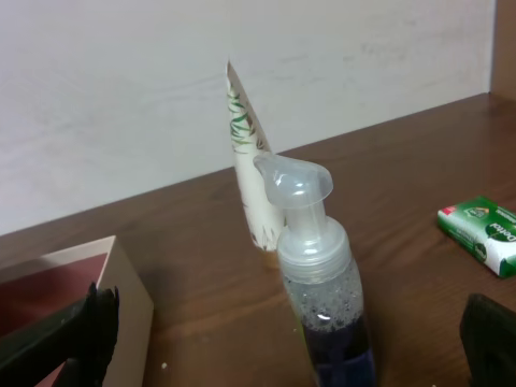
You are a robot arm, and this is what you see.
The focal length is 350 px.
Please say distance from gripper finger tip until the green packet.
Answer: Close to 27.7cm.
